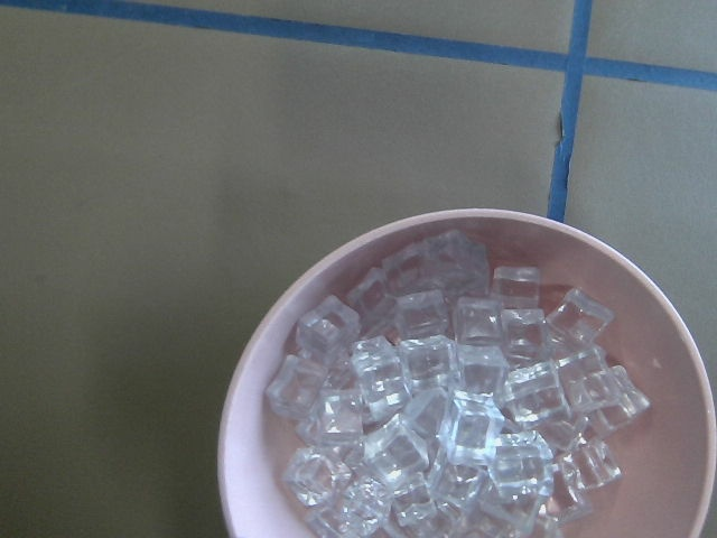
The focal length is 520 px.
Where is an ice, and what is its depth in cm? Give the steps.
Pixel: (292, 391)
Edge pixels: (281, 414), (308, 358)
Span in the image = sqrt((308 - 281)^2 + (414 - 358)^2) = 62 px
Real span ≈ 3.0 cm
Depth = focal length * real span / span in the image = 520 * 3.0 / 62 = 25.2 cm
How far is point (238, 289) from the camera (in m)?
0.299
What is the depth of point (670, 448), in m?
0.230
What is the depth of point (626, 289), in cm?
21.7
